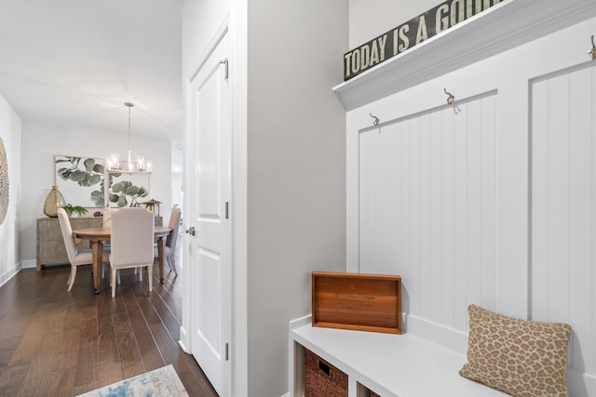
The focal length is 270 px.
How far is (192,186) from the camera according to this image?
197 cm

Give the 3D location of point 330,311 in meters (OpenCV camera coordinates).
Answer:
(0.17, 0.58, 1.40)

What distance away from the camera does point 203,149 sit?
179 centimetres

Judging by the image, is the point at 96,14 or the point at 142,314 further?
the point at 142,314

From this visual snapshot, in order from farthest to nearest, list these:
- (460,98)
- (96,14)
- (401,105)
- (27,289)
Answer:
(27,289) > (96,14) > (401,105) > (460,98)

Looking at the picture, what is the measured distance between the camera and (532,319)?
0.95m

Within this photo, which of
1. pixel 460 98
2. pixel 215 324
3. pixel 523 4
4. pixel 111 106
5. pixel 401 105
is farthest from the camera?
pixel 111 106

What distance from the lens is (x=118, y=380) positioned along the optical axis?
5.38 ft

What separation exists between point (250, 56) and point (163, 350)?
2058 millimetres

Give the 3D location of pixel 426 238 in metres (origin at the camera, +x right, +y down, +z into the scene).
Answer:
(0.60, 0.19, 1.27)

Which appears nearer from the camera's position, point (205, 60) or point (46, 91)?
point (205, 60)

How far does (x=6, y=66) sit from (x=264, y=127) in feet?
11.9

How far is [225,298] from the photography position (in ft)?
4.62

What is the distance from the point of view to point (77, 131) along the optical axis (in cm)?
519

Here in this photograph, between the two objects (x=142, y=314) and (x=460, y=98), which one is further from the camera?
(x=142, y=314)

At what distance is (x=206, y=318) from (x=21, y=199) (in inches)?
206

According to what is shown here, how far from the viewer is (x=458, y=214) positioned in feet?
3.79

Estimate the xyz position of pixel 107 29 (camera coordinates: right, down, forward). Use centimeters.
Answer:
(-167, -149, 239)

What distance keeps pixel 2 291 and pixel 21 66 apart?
8.96 feet

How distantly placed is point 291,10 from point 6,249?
523 cm

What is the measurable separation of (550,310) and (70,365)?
2.62 metres

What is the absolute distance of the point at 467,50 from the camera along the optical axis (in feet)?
3.53

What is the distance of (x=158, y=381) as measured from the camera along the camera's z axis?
5.32 feet
